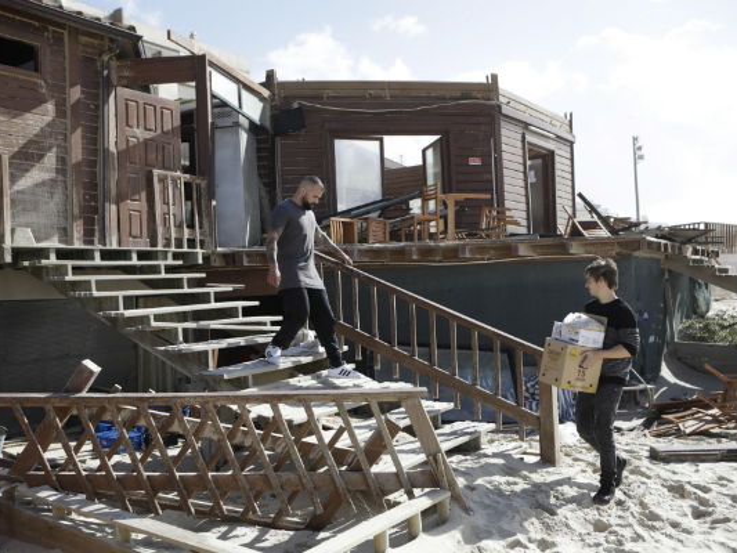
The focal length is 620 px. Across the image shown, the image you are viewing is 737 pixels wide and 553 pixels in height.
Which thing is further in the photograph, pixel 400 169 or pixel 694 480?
pixel 400 169

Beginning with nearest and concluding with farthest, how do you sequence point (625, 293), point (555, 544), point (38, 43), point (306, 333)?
point (555, 544)
point (306, 333)
point (38, 43)
point (625, 293)

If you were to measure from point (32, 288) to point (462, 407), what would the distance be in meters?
5.70

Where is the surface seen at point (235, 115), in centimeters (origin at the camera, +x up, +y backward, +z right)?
(266, -1018, -220)

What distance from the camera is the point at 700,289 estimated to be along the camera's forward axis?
45.9ft

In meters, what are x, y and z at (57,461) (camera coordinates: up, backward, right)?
(-1.90, -6.28, -3.21)

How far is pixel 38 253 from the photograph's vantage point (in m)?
6.22

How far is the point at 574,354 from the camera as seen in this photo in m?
4.07

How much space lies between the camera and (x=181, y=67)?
8.77m

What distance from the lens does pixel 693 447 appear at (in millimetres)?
5498

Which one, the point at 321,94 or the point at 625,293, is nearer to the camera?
the point at 625,293

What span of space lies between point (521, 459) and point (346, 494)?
177 cm

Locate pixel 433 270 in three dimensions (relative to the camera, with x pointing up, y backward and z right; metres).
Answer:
(0.10, -9.93, 1.03)

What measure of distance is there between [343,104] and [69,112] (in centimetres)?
498

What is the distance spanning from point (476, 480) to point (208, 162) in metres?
6.55

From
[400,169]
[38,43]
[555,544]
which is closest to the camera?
[555,544]

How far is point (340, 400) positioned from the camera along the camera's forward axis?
11.9 feet

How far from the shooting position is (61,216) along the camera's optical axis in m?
8.20

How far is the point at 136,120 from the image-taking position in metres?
8.89

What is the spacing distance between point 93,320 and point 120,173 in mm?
2315

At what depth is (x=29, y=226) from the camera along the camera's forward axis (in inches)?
308

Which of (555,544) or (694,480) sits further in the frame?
(694,480)

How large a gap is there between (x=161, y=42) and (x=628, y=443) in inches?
425
